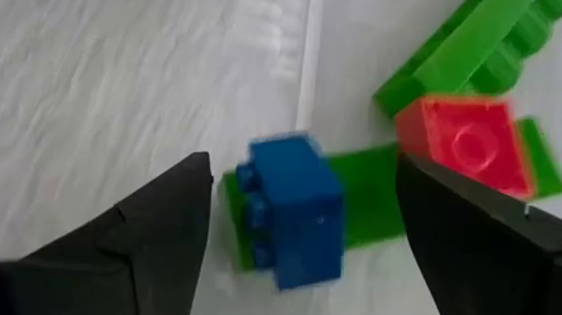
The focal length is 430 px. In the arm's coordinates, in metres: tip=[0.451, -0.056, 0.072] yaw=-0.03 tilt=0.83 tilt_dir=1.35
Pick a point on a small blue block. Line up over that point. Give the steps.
Small blue block: pixel (292, 211)
Spot straight below the gripper: (294, 179)
Gap right in the image ≈ -0.001 m
Gap up in the image ≈ -0.009 m
Image right, in the arm's axes = (cos(yaw), sin(yaw)) = (cos(-0.03), sin(-0.03)) = (1.000, -0.030)
Image up, in the arm's axes = (-sin(yaw), cos(yaw)) = (0.030, 1.000)
Move = gap right * image right + gap up * image up = -0.001 * (1.000, -0.030) + (-0.009) * (0.030, 1.000) = (-0.001, -0.009) m
Target = tip + move = (0.451, -0.056) + (-0.001, -0.009) = (0.450, -0.065) m
Length of the move = sqrt((-0.001)^2 + (-0.009)^2) = 0.009 m
Already lined up (within 0.02 m)? 0.009 < 0.02, so yes
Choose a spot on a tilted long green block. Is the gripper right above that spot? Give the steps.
Tilted long green block: pixel (482, 32)
Spot straight below the gripper: (294, 179)
Gap right in the image ≈ 0.098 m
Gap up in the image ≈ 0.079 m
Image right, in the arm's axes = (cos(yaw), sin(yaw)) = (cos(-0.03), sin(-0.03)) = (1.000, -0.030)
Image up, in the arm's axes = (-sin(yaw), cos(yaw)) = (0.030, 1.000)
Move = gap right * image right + gap up * image up = 0.098 * (1.000, -0.030) + 0.079 * (0.030, 1.000) = (0.100, 0.076) m
Target = tip + move = (0.451, -0.056) + (0.100, 0.076) = (0.551, 0.020) m
Length of the move = sqrt(0.100^2 + 0.076^2) = 0.126 m
Lined up (within 0.02 m)? 0.126 >= 0.02, so no
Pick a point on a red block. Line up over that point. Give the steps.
Red block: pixel (469, 141)
Spot straight below the gripper: (294, 179)
Gap right in the image ≈ 0.060 m
Gap up in the image ≈ 0.016 m
Image right, in the arm's axes = (cos(yaw), sin(yaw)) = (cos(-0.03), sin(-0.03)) = (1.000, -0.030)
Image up, in the arm's axes = (-sin(yaw), cos(yaw)) = (0.030, 1.000)
Move = gap right * image right + gap up * image up = 0.060 * (1.000, -0.030) + 0.016 * (0.030, 1.000) = (0.060, 0.014) m
Target = tip + move = (0.451, -0.056) + (0.060, 0.014) = (0.511, -0.042) m
Length of the move = sqrt(0.060^2 + 0.014^2) = 0.062 m
Already lined up (within 0.02 m)? 0.062 >= 0.02, so no
